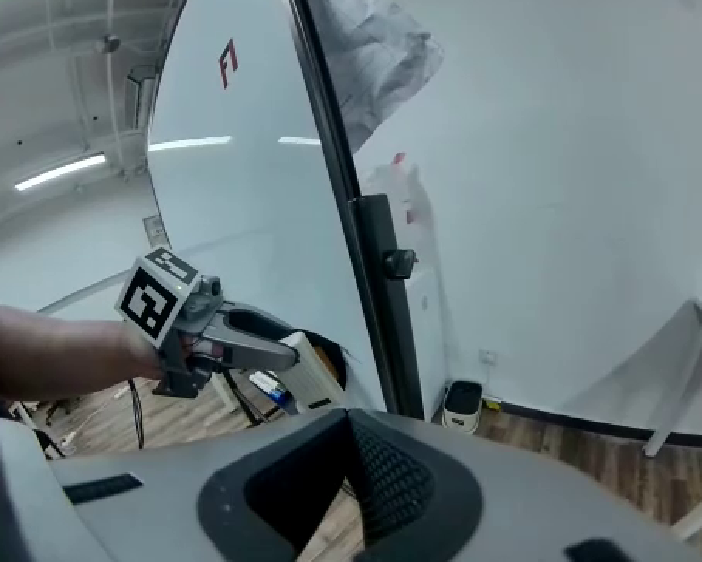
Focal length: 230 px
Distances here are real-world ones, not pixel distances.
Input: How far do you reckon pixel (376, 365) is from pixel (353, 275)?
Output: 99 mm.
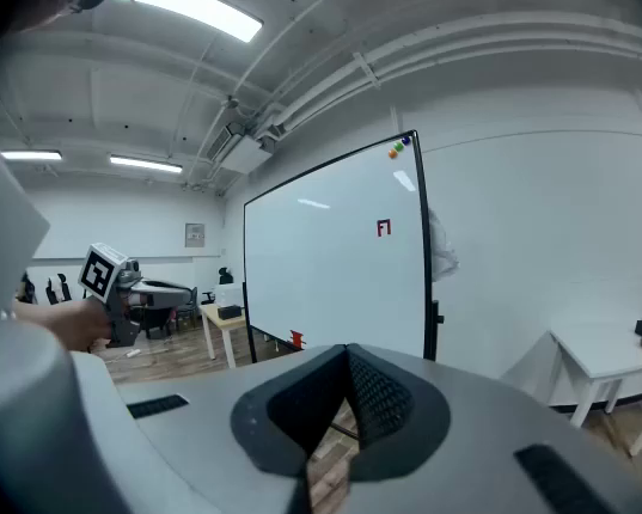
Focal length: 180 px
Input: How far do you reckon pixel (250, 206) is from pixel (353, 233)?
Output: 862 mm.
